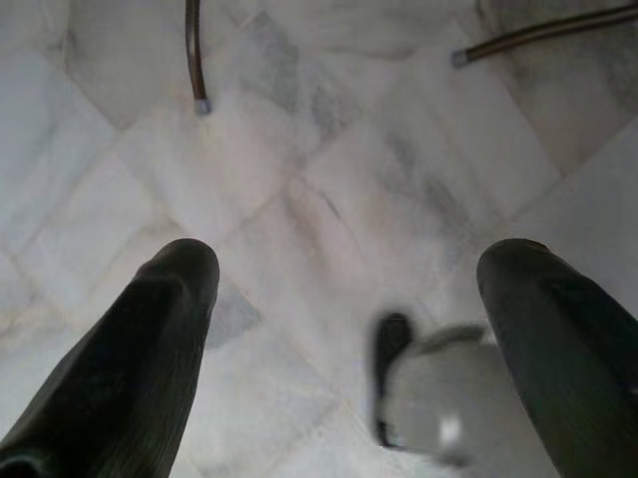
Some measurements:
Please report the distance between the lens and the spot at pixel (319, 406).
~59.2 centimetres
How far does the camera sit from the spot at pixel (70, 303)?
~64.5 centimetres
How far does the camera sit from the spot at pixel (50, 66)?
~68.5 centimetres
Judging from the image, how far is the spot at pixel (70, 303) from the spot at pixel (354, 166)?
~50.1 centimetres
From where this photo was taken, how far away is the spot at pixel (423, 176)?
~60.9 centimetres
Depth reading at the spot at pixel (415, 298)?
~59.4 centimetres
